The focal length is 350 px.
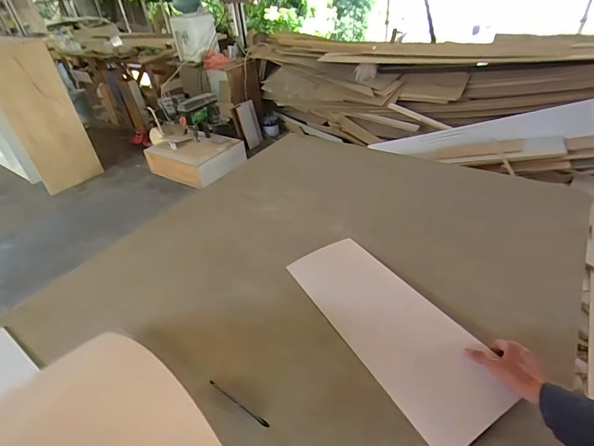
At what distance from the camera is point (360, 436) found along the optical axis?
0.601m

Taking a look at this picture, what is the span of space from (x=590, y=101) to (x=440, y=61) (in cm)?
90.4

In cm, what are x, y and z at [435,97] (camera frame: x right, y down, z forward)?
(94.1, -85.6, 235.4)

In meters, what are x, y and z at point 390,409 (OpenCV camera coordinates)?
(0.169, 0.338, 0.626)

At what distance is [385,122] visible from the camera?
263.9cm

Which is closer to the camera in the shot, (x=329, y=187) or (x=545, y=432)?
(x=545, y=432)

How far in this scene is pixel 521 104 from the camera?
6.808 ft

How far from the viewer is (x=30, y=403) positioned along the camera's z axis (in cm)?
53.5

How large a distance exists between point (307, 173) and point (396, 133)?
169.8 centimetres

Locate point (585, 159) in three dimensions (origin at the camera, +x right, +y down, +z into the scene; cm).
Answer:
(141.2, -31.1, 169.0)

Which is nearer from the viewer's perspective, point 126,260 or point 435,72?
point 126,260

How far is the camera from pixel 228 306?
844 mm

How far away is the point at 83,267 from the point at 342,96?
7.568 feet

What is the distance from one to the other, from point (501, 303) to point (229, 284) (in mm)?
663

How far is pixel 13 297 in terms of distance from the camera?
1913 mm

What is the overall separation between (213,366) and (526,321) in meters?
0.692

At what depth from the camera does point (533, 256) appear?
3.040 ft

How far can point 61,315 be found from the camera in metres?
0.851

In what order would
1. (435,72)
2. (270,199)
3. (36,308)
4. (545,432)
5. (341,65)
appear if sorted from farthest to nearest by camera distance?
(341,65) > (435,72) > (270,199) > (36,308) > (545,432)

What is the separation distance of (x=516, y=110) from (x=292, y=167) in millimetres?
1636

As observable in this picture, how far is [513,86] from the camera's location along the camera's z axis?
2.146 m

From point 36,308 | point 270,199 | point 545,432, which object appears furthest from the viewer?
point 270,199

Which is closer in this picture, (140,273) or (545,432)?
(545,432)
